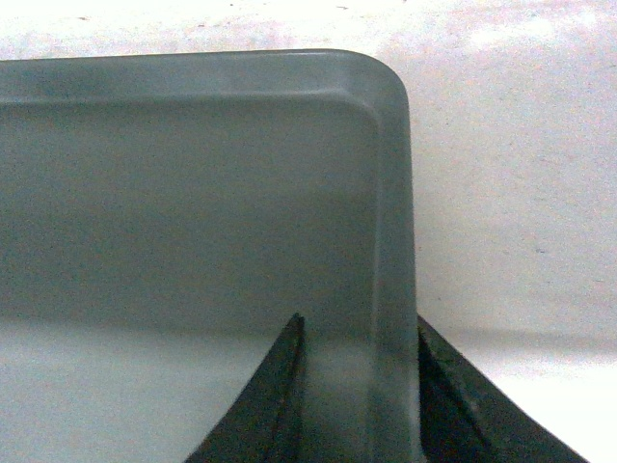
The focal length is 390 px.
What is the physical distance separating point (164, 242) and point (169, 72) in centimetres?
8.4

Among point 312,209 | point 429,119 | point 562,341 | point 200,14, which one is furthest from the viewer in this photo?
point 200,14

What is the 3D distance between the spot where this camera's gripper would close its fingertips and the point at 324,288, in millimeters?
13

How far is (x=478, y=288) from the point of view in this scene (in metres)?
0.110

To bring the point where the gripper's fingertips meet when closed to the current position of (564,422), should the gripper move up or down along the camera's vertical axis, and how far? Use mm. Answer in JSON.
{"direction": "down", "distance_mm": 20}

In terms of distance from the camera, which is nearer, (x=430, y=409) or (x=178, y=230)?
(x=430, y=409)

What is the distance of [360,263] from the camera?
11.1cm

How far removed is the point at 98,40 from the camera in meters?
0.222

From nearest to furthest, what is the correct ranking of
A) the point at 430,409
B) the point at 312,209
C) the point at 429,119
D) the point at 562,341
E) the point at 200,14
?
the point at 430,409 → the point at 562,341 → the point at 312,209 → the point at 429,119 → the point at 200,14

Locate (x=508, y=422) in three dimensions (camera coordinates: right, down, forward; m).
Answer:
(0.032, 0.031, 0.064)

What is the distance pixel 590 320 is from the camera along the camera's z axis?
0.102 m

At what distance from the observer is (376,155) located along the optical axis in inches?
5.28

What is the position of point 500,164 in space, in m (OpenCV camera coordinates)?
(0.067, -0.027, 0.137)

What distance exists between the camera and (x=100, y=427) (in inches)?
3.65

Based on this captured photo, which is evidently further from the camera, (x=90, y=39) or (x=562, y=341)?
(x=90, y=39)

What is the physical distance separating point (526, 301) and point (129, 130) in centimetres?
15.8

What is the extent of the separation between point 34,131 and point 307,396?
0.166 m

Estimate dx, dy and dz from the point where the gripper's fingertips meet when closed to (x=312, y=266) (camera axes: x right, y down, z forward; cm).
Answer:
(-0.9, -1.5, 1.1)

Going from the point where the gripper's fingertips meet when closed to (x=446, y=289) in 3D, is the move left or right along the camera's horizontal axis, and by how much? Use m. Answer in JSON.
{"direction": "right", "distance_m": 0.029}

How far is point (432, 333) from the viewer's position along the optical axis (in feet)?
0.271

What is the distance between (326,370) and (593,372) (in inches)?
2.59

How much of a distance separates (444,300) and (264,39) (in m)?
0.168

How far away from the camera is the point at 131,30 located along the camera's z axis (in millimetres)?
225

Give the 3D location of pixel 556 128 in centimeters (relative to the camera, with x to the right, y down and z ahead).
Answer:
(9.1, -4.2, 14.4)

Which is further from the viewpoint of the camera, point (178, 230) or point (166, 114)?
point (166, 114)

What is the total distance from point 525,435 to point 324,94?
0.132 meters

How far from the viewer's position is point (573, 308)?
0.105 metres
